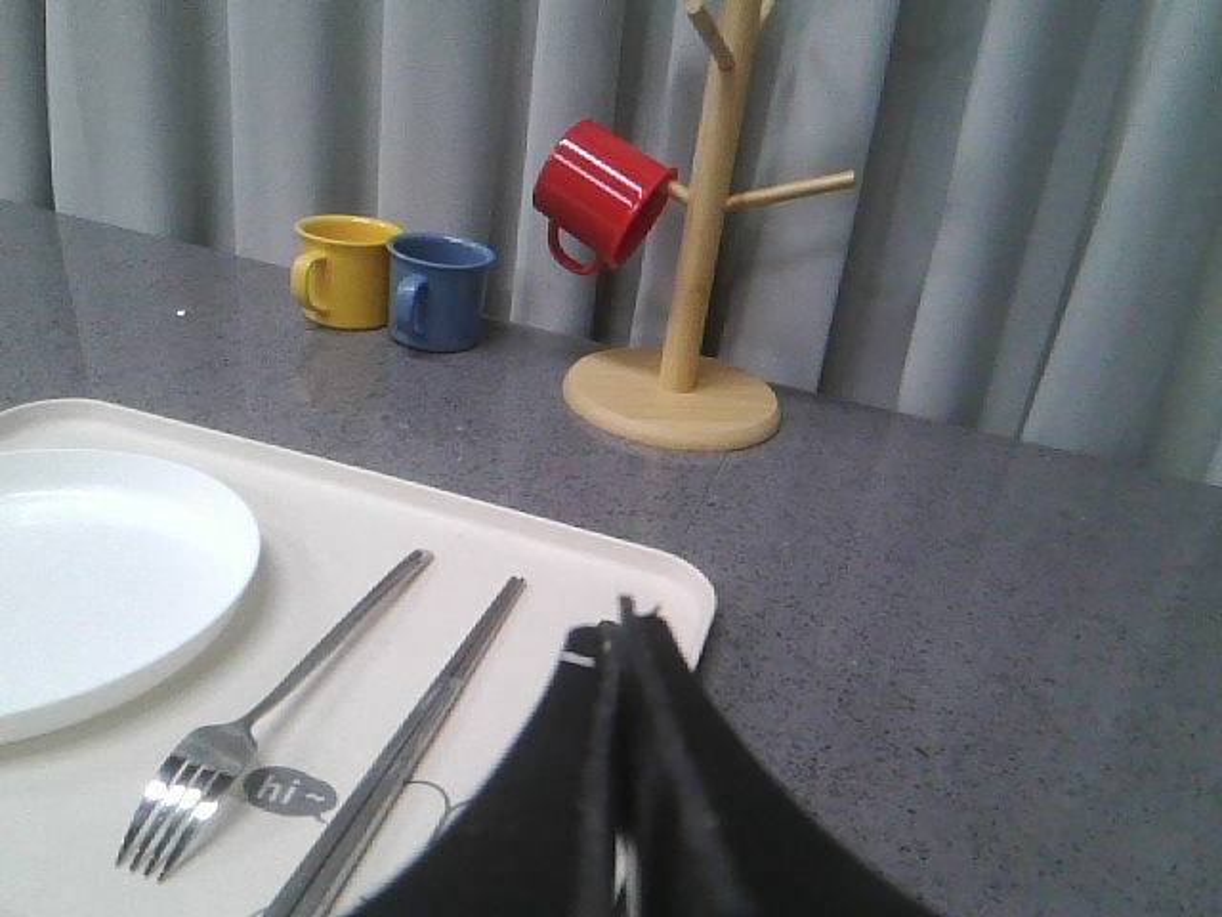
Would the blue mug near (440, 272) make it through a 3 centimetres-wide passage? no
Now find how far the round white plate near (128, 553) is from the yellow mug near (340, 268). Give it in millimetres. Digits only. 313
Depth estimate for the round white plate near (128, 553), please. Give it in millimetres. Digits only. 402
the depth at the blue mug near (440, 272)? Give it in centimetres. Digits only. 63.6
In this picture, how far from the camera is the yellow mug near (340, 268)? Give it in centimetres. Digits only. 66.5
